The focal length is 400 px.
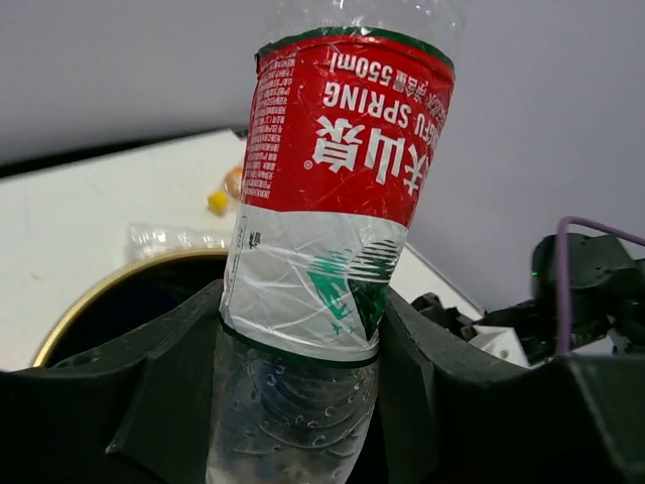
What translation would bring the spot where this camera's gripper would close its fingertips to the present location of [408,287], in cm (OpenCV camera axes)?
(18.7, 6.5, 61.9)

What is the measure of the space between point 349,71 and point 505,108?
0.717 meters

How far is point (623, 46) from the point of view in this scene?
22.78 inches

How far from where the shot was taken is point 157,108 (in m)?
0.725

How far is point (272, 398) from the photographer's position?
0.370 ft

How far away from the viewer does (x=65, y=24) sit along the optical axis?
515 mm

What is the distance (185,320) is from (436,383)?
65 mm

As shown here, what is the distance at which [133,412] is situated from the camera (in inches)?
2.75

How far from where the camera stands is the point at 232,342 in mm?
116

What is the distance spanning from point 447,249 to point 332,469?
80.7 cm

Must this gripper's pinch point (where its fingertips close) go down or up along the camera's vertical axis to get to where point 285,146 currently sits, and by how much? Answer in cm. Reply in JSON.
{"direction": "up", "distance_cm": 4.3}

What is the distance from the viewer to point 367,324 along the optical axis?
11.0cm

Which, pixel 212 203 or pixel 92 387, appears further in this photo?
pixel 212 203

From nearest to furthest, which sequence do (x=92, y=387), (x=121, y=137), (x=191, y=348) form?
(x=92, y=387)
(x=191, y=348)
(x=121, y=137)

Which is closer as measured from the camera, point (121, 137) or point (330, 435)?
point (330, 435)

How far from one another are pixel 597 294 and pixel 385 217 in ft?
0.939

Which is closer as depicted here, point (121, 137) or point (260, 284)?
point (260, 284)

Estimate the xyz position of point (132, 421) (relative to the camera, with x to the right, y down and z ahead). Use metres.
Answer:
(-0.032, 0.031, 0.069)

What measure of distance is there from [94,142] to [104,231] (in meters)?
0.210

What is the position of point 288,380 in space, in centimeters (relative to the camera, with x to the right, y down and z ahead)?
(-0.7, 3.8, 11.1)

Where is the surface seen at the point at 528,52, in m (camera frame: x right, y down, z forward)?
(0.356, -0.321, 0.651)

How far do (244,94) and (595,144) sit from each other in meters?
0.672

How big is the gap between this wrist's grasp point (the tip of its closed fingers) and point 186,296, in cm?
19.0

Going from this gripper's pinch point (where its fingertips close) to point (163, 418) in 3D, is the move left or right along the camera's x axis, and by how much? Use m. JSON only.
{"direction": "left", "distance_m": 0.027}

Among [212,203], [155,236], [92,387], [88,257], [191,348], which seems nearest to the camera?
[92,387]

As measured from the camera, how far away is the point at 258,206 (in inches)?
4.39

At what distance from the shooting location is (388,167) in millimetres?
105
